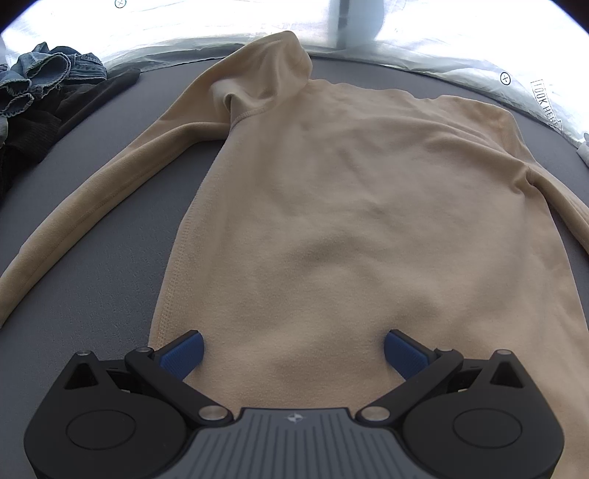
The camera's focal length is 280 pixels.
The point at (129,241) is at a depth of 18.6 cm.
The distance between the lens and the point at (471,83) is 33.6 cm.
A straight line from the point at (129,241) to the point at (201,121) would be 15.0 cm long.
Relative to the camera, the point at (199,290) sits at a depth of 15.8 cm.
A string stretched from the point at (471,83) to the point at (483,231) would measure 38.3 cm.
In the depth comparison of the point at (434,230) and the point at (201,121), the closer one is the point at (434,230).
